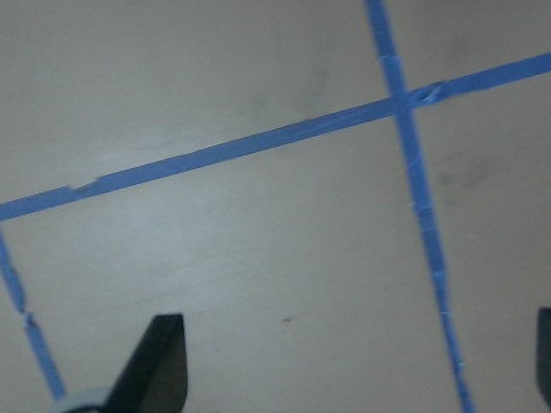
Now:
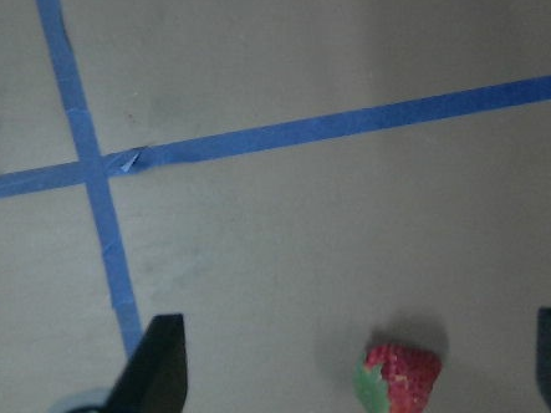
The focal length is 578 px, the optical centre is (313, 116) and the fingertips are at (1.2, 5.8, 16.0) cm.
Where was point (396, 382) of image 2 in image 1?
out of view
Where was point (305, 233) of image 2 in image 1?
out of view
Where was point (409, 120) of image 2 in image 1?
out of view
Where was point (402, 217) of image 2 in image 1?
out of view
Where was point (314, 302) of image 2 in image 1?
out of view
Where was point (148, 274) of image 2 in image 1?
[444, 183]
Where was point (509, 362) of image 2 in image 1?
out of view
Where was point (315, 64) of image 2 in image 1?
out of view
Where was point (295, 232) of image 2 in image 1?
out of view
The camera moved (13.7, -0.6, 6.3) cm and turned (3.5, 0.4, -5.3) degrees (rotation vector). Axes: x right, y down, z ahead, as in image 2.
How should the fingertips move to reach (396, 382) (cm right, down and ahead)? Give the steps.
Same point in image 1: out of view, so can't triangulate
Depth ≈ 22.4 cm
Right of the camera = (x - centre x) × depth / focal length = (396 - 313) × 22.4 / 578 = 3.2 cm
Down from the camera = (y - centre y) × depth / focal length = (382 - 116) × 22.4 / 578 = 10.3 cm
From the fingertips = (right, down, depth) - fingertips = (3.2, 10.3, 22.4) - (1.2, 5.8, 16.0) = (2.0, 4.5, 6.4) cm
Between the fingers? no
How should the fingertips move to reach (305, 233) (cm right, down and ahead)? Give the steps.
Same point in image 1: out of view, so can't triangulate
Depth ≈ 24.5 cm
Right of the camera = (x - centre x) × depth / focal length = (305 - 313) × 24.5 / 578 = -0.3 cm
Down from the camera = (y - centre y) × depth / focal length = (233 - 116) × 24.5 / 578 = 5.0 cm
From the fingertips = (right, down, depth) - fingertips = (-0.3, 5.0, 24.5) - (1.2, 5.8, 16.0) = (-1.5, -0.8, 8.5) cm
Between the fingers? no
